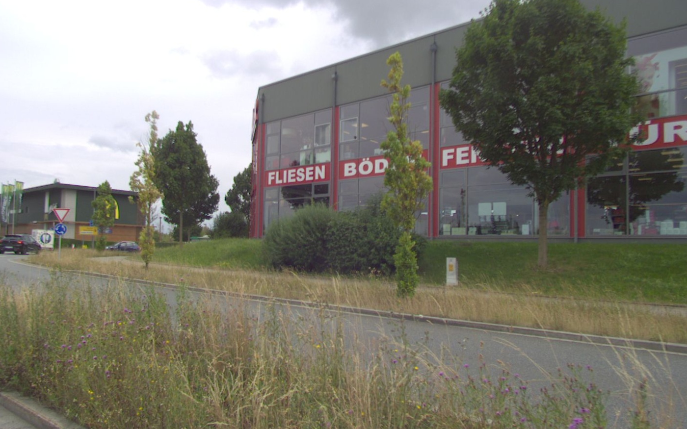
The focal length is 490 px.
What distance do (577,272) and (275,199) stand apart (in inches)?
834

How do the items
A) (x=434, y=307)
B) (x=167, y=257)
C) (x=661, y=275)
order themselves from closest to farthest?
(x=434, y=307)
(x=661, y=275)
(x=167, y=257)

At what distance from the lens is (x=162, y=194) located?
1787cm

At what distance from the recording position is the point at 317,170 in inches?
1227

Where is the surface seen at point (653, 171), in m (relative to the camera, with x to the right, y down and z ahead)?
(11.99, -1.60, 20.63)

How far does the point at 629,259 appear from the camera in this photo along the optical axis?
16869mm

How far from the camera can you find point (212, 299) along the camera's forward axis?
1153 centimetres

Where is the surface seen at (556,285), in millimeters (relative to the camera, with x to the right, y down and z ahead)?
(6252, 2049, 15295)

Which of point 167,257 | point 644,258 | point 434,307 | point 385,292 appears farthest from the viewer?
point 167,257

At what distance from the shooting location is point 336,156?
30341 mm

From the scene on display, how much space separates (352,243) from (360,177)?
35.6 feet

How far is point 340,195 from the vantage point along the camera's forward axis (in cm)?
2985

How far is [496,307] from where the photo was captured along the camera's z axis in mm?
9973

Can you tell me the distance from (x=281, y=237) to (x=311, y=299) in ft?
28.0

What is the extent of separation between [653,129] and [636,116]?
16.6ft

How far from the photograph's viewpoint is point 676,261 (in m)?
16.3

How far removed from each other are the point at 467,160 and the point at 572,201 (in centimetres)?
510

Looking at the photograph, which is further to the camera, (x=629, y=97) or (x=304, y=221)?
(x=304, y=221)

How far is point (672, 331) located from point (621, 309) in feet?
8.38

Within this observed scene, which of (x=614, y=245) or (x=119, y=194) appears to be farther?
(x=119, y=194)

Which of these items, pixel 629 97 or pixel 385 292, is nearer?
pixel 385 292

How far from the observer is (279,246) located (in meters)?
20.4

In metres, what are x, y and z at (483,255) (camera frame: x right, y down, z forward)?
(5.28, 1.54, 19.53)
